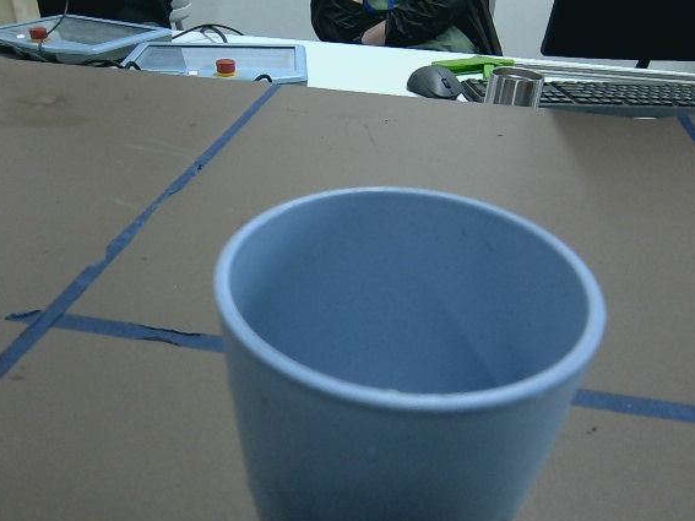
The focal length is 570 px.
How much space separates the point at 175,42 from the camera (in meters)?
1.068

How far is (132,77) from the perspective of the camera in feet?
1.952

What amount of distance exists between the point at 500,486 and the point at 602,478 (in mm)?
111

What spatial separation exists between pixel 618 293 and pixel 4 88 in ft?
1.857

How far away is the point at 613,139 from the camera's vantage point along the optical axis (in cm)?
51.1

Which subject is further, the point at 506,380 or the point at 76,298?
the point at 76,298

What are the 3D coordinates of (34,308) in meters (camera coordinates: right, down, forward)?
(-0.150, 0.023, 0.269)

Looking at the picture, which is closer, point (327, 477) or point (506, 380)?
point (327, 477)

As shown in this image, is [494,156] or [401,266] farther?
[494,156]

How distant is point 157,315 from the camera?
269 millimetres

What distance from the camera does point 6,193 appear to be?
0.366 meters

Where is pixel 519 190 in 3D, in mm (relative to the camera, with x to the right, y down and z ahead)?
(123, -50, 410)

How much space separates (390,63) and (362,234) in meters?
1.013

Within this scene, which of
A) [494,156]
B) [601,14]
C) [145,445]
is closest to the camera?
[145,445]

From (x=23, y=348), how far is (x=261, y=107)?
350mm

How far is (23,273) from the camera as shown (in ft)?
0.960

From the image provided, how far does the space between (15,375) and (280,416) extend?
180mm

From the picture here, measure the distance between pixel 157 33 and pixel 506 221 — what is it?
110.0cm

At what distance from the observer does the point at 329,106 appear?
0.551 m

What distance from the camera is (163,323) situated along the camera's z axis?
0.870 feet

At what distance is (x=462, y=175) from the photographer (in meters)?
0.426

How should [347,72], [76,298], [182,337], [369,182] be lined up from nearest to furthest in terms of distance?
[182,337], [76,298], [369,182], [347,72]

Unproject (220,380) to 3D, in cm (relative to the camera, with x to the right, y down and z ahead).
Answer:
(-5.3, 5.0, 23.6)
